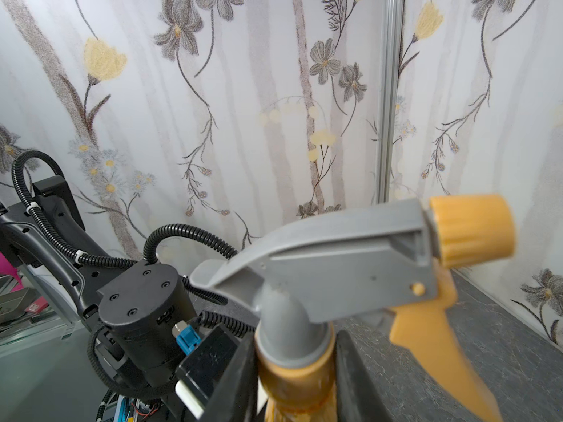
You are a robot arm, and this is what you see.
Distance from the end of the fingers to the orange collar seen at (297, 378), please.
1.5 cm, roughly.
